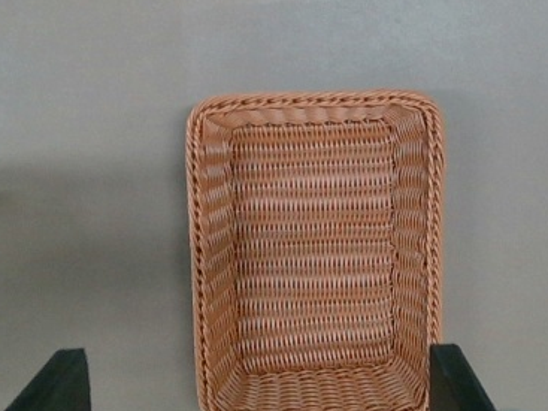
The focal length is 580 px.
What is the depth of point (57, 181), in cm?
61.0
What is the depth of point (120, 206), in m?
0.613
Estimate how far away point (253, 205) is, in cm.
61.0
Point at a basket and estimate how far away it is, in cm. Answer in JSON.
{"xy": [315, 195], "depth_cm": 61.0}
